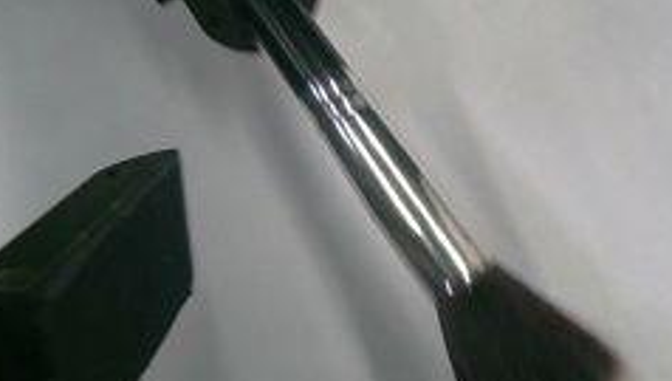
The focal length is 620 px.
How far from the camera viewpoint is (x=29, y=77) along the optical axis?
199 mm

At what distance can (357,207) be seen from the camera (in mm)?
175

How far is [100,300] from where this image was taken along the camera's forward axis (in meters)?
0.074

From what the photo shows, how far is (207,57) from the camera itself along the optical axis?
7.55 inches

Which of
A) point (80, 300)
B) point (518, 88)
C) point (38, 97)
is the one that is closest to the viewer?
point (80, 300)

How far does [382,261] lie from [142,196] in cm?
9.6

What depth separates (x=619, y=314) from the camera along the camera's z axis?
0.158 meters

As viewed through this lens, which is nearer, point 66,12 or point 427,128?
point 427,128

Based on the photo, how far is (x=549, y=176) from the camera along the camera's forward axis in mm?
169

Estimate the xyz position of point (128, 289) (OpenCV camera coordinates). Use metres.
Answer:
(-0.025, 0.012, 0.080)

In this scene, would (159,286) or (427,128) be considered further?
(427,128)

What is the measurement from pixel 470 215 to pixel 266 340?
0.065 metres

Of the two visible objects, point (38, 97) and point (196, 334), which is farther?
point (38, 97)

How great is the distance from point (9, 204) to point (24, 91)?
3.6 cm

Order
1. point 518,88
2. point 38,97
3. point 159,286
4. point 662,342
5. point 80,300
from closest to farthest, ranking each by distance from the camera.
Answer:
point 80,300 < point 159,286 < point 662,342 < point 518,88 < point 38,97

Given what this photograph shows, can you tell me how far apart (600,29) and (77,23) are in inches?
6.43

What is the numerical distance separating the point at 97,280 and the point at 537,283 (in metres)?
0.122

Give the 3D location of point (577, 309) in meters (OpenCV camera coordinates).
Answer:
(0.065, 0.032, 0.160)

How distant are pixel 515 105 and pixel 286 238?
0.076 meters

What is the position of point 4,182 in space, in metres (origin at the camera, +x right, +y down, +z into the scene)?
(-0.098, -0.003, 0.192)

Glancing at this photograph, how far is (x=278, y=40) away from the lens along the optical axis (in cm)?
13.3

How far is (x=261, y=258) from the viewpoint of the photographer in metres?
0.176

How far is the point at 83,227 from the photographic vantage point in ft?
0.246
